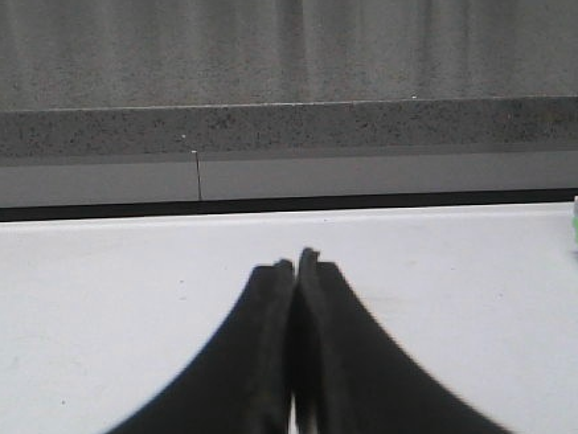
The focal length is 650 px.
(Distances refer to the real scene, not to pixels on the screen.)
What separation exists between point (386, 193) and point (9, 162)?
30.1 centimetres

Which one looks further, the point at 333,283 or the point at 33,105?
the point at 33,105

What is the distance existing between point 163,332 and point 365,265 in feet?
0.490

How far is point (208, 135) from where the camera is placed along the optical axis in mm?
501

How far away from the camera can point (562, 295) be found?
1.432ft

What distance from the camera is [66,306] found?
17.01 inches

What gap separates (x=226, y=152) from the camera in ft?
1.677

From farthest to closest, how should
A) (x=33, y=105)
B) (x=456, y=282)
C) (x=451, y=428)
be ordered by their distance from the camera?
(x=33, y=105) > (x=456, y=282) > (x=451, y=428)

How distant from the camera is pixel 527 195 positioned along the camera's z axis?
1.801 feet

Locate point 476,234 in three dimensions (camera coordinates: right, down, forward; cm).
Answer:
(14.4, 1.3, 50.4)

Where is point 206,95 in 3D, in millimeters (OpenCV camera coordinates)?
(-65, -96, 510)

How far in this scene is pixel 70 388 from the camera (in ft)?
1.213

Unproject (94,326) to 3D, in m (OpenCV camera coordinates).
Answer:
(-0.121, 0.067, 0.415)

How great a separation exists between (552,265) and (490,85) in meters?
0.153

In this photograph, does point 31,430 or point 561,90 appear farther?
point 561,90

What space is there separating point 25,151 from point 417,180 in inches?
12.21

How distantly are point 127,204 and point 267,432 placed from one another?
49.4cm

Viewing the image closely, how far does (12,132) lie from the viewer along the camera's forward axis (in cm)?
49.2

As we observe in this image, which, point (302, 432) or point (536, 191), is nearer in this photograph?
point (302, 432)

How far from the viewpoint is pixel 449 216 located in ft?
1.735

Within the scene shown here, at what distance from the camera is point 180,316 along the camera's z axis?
423mm

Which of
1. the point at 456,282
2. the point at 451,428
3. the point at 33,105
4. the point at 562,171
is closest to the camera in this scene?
the point at 451,428

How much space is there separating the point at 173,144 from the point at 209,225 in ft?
0.231
